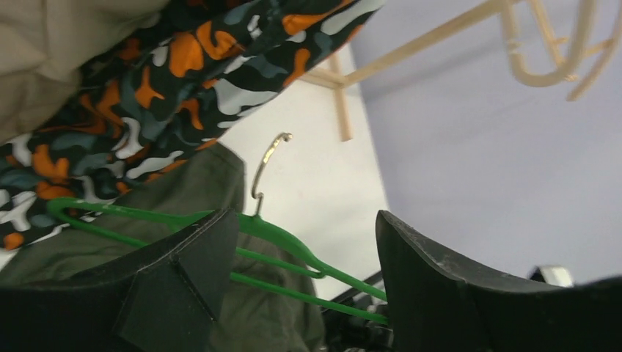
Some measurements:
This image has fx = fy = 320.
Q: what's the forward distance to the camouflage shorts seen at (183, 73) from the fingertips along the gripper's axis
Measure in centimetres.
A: 7.6
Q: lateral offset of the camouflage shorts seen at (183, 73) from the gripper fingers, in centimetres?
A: 7.0 left
